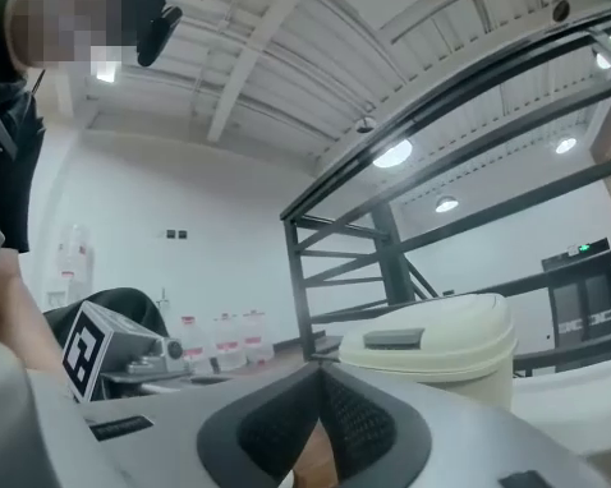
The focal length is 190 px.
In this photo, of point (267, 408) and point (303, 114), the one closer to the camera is point (267, 408).
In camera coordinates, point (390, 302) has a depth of 151 cm.
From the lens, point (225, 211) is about 262 cm away.
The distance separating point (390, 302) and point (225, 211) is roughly 235 cm.
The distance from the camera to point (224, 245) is 244 cm.
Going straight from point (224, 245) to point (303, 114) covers 245 cm.
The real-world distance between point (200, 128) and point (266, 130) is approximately 109 cm.
